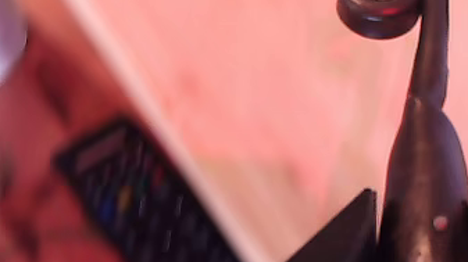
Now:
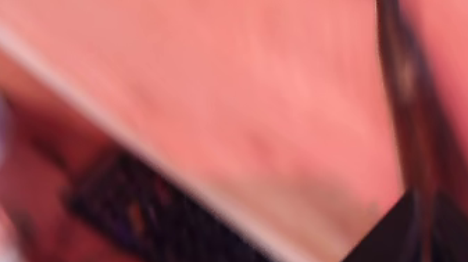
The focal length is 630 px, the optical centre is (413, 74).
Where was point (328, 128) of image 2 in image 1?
[366, 166]
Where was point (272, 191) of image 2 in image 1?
[290, 221]
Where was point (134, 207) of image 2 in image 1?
[126, 190]
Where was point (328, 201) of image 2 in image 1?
hidden
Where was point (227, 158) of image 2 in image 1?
[251, 170]
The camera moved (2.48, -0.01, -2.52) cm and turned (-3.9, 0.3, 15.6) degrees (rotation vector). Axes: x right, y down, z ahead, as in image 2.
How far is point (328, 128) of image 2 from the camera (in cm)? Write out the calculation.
Same point in image 1: (366, 166)
Lens distortion: small
Corrected for the turn = (366, 166) rotated by (3.9, -0.3, -15.6) degrees = (384, 133)
Parallax in x = 384 - 328 = 56 px
Pixels from centre = 384 - 413 = -29 px
Depth = (focal length * move right - pixels from centre * move ahead) / parallax = (630 * 2.48 - (-29) * (-2.52)) / 56 = (1562.4 - 73.08) / 56 = 1489.32 / 56 = 26.6 cm
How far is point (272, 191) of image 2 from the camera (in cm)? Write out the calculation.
Same point in image 1: (290, 221)
Lens distortion: small
Corrected for the turn = (290, 221) rotated by (3.9, -0.3, -15.6) degrees = (326, 205)
Parallax in x = 326 - 272 = 54 px
Pixels from centre = 326 - 413 = -87 px
Depth = (focal length * move right - pixels from centre * move ahead) / parallax = (630 * 2.48 - (-87) * (-2.52)) / 54 = (1562.4 - 219.24) / 54 = 1343.16 / 54 = 24.9 cm
